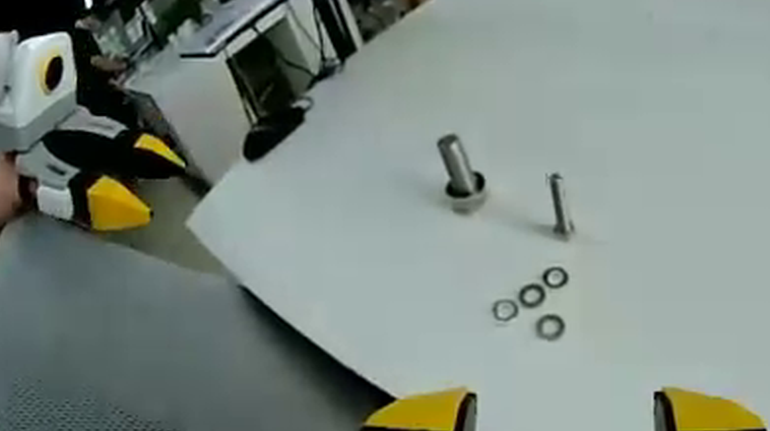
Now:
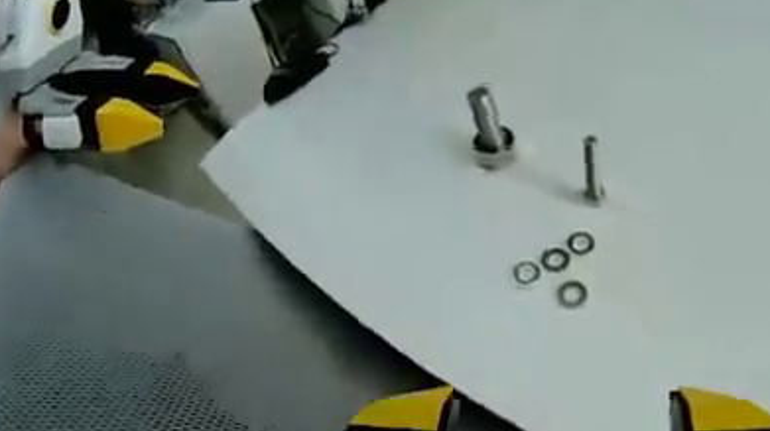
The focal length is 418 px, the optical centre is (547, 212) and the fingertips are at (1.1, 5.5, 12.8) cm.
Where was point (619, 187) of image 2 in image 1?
[588, 220]
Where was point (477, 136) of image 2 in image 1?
[449, 183]
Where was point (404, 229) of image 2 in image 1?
[384, 276]
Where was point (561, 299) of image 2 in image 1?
[539, 333]
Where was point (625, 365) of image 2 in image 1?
[604, 390]
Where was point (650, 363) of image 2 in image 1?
[630, 385]
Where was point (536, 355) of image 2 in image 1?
[518, 387]
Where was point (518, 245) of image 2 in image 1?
[495, 283]
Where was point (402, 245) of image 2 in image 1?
[383, 291]
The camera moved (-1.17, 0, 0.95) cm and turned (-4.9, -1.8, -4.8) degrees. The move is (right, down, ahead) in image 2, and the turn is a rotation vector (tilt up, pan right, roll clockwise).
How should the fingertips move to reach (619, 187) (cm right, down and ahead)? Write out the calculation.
Match in image 1: (588, 220)
Lens distortion: small
Without the rotation = (588, 220) rotated by (4.9, 1.8, 4.8) degrees = (602, 188)
Parallax in x = 602 - 619 = -17 px
Pixels from centre = 602 - 547 = 55 px
Depth = (focal length · move right - pixels from centre · move ahead) / parallax = (418 · (-1.17) - 55 · 0.95) / (-17) = (-489.06 - 52.25) / (-17) = -541.31 / (-17) = 31.8 cm
Right of the camera = (x - centre x) · depth / focal length = (619 - 547) · 31.8 / 418 = 5.5 cm
Down from the camera = (y - centre y) · depth / focal length = (187 - 212) · 31.8 / 418 = -1.9 cm
From the fingertips = (right, down, depth) - fingertips = (5.5, -1.9, 31.8) - (1.1, 5.5, 12.8) = (4.4, -7.4, 19.0) cm
If I closed now, would that point be between the fingertips? no
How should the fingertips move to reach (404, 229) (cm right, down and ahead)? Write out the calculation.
Match in image 1: (384, 276)
Lens distortion: small
Without the rotation = (384, 276) rotated by (4.9, 1.8, 4.8) degrees = (397, 226)
Parallax in x = 397 - 404 = -7 px, too small to triangulate
Depth ≈ 31.6 cm
Right of the camera ≈ -11.2 cm
Down from the camera ≈ 1.3 cm
From the fingertips = (right, down, depth) - fingertips = (-11.2, 1.3, 31.6) - (1.1, 5.5, 12.8) = (-12.3, -4.2, 18.8) cm
If I closed now, would that point be between the fingertips? no
